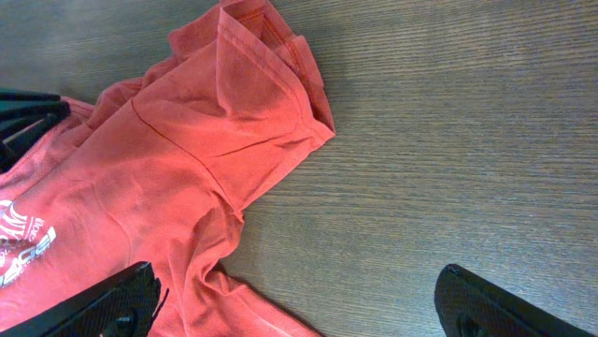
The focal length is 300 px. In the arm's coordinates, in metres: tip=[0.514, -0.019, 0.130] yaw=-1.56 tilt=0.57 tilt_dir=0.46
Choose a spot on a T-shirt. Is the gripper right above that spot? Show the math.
T-shirt: pixel (129, 190)
Going straight down, the gripper lands at: (346, 228)
Offset right in the image ≈ -0.178 m
Offset up in the image ≈ 0.028 m
Image right, in the arm's axes = (cos(yaw), sin(yaw)) = (cos(-1.56), sin(-1.56)) = (0.011, -1.000)
Image up, in the arm's axes = (-sin(yaw), cos(yaw)) = (1.000, 0.011)
Move = offset right * image right + offset up * image up = -0.178 * (0.011, -1.000) + 0.028 * (1.000, 0.011) = (0.026, 0.178) m
New position = tip + move = (0.514, -0.019) + (0.026, 0.178) = (0.540, 0.159) m
Distance to move = sqrt(0.026^2 + 0.178^2) = 0.180 m
Lined up (within 0.02 m)? 0.180 >= 0.02, so no
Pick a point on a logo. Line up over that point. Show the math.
Logo: pixel (25, 241)
Going straight down, the gripper lands at: (346, 228)
Offset right in the image ≈ -0.317 m
Offset up in the image ≈ -0.024 m
Image right, in the arm's axes = (cos(yaw), sin(yaw)) = (cos(-1.56), sin(-1.56)) = (0.011, -1.000)
Image up, in the arm's axes = (-sin(yaw), cos(yaw)) = (1.000, 0.011)
Move = offset right * image right + offset up * image up = -0.317 * (0.011, -1.000) + (-0.024) * (1.000, 0.011) = (-0.027, 0.317) m
New position = tip + move = (0.514, -0.019) + (-0.027, 0.317) = (0.487, 0.298) m
Distance to move = sqrt((-0.027)^2 + 0.317^2) = 0.318 m
Lined up before the move (within 0.02 m)? 0.318 >= 0.02, so no
